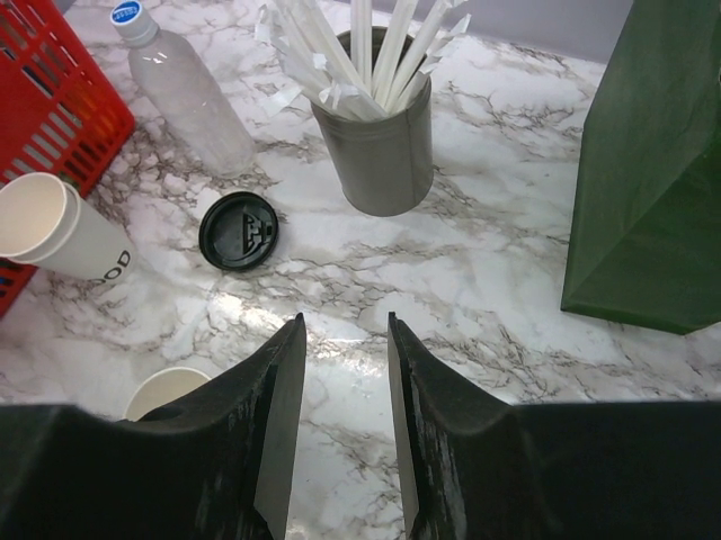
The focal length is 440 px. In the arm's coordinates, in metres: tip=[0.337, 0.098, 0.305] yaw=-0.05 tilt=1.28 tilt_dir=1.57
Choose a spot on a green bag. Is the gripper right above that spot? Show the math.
Green bag: at (644, 253)
Spot straight below the gripper: (404, 413)
Offset right in the picture ≈ 0.167 m
Offset up in the picture ≈ 0.078 m
Picture right, in the arm's axes = (cos(yaw), sin(yaw)) = (cos(-0.05), sin(-0.05)) = (0.999, -0.050)
Picture up, in the arm's axes = (-sin(yaw), cos(yaw)) = (0.050, 0.999)
Move = offset right × picture right + offset up × picture up = 0.167 × (0.999, -0.050) + 0.078 × (0.050, 0.999) = (0.171, 0.070) m
Target = tip + move = (0.337, 0.098) + (0.171, 0.070) = (0.508, 0.168) m
Length of the move = √(0.171² + 0.070²) = 0.185 m
Lined up (within 0.02 m)? 0.185 ≥ 0.02, so no
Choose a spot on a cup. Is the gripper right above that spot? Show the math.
Cup: at (53, 231)
Spot straight below the gripper: (404, 413)
Offset right in the picture ≈ -0.303 m
Offset up in the picture ≈ 0.153 m
Picture right, in the arm's axes = (cos(yaw), sin(yaw)) = (cos(-0.05), sin(-0.05)) = (0.999, -0.050)
Picture up, in the arm's axes = (-sin(yaw), cos(yaw)) = (0.050, 0.999)
Move = offset right × picture right + offset up × picture up = -0.303 × (0.999, -0.050) + 0.153 × (0.050, 0.999) = (-0.295, 0.168) m
Target = tip + move = (0.337, 0.098) + (-0.295, 0.168) = (0.042, 0.266) m
Length of the move = √((-0.295)² + 0.168²) = 0.339 m
Lined up (within 0.02 m)? 0.339 ≥ 0.02, so no
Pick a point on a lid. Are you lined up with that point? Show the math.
Lid: at (239, 227)
Spot straight below the gripper: (404, 413)
Offset right in the picture ≈ -0.176 m
Offset up in the picture ≈ 0.204 m
Picture right, in the arm's axes = (cos(yaw), sin(yaw)) = (cos(-0.05), sin(-0.05)) = (0.999, -0.050)
Picture up, in the arm's axes = (-sin(yaw), cos(yaw)) = (0.050, 0.999)
Move = offset right × picture right + offset up × picture up = -0.176 × (0.999, -0.050) + 0.204 × (0.050, 0.999) = (-0.166, 0.213) m
Target = tip + move = (0.337, 0.098) + (-0.166, 0.213) = (0.171, 0.311) m
Length of the move = √((-0.166)² + 0.213²) = 0.270 m
Lined up (within 0.02 m)? 0.270 ≥ 0.02, so no
